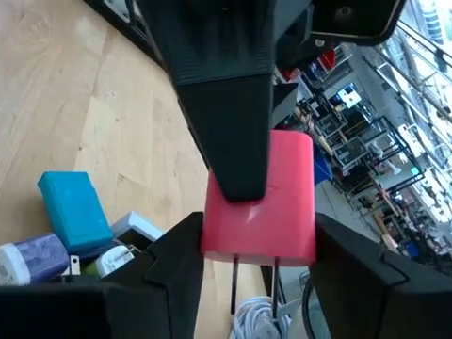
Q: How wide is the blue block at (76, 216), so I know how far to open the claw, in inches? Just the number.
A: 1.4
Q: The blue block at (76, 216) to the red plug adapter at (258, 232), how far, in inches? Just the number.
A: 7.2
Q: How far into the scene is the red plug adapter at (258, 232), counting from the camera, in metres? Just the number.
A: 0.077
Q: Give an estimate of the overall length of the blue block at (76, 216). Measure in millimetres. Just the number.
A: 63
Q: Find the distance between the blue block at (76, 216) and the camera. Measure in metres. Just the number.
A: 0.218
